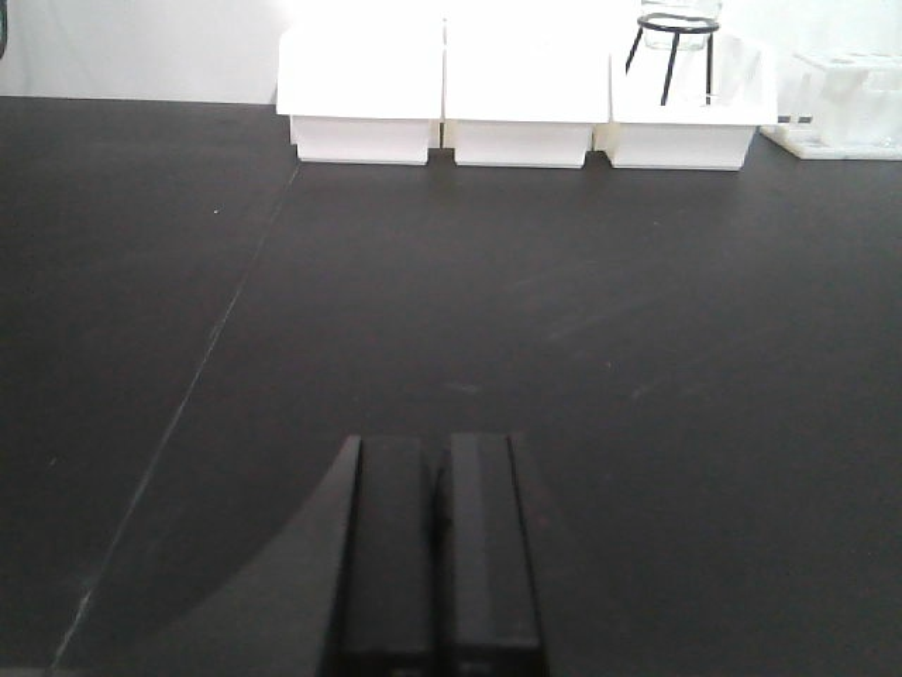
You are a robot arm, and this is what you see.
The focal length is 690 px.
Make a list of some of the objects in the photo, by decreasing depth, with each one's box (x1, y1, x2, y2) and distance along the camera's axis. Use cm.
1. white plastic bin: [595, 31, 777, 171], 67.0 cm
2. black metal ring stand: [626, 13, 720, 106], 66.8 cm

